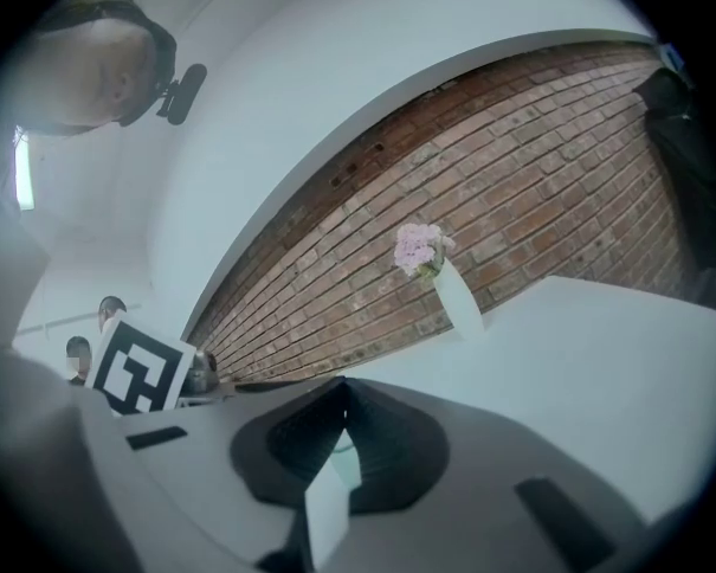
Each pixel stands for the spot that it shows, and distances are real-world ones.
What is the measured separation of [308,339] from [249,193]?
63.0cm

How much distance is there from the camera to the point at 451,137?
17.05 inches

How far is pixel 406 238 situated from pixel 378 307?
272mm

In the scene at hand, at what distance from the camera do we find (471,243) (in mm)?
461

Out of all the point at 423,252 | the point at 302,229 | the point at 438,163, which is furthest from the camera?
the point at 302,229

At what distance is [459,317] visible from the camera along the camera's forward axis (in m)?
0.39

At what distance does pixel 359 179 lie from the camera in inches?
22.13

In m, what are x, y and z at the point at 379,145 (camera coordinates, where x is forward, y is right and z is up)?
(0.518, 0.075, 0.479)

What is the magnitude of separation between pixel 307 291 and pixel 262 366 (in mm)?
583

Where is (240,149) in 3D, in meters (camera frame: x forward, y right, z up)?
(0.567, -0.489, 0.587)

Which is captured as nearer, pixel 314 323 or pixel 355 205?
pixel 355 205

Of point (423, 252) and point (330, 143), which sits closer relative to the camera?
point (423, 252)

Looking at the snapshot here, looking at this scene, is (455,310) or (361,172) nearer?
(455,310)

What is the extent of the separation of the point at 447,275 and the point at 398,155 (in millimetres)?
421

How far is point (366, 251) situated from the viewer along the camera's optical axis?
58.4 centimetres

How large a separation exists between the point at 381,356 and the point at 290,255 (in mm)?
536

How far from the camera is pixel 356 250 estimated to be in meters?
0.60

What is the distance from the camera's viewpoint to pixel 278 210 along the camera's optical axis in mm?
652

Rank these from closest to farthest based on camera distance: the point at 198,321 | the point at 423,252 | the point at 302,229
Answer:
the point at 423,252 < the point at 302,229 < the point at 198,321

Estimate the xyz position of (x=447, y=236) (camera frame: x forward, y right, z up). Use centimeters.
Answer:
(48.6, 26.3, 14.8)

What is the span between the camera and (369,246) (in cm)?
57.8

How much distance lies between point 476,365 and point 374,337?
35.9 cm

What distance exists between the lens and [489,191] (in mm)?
421
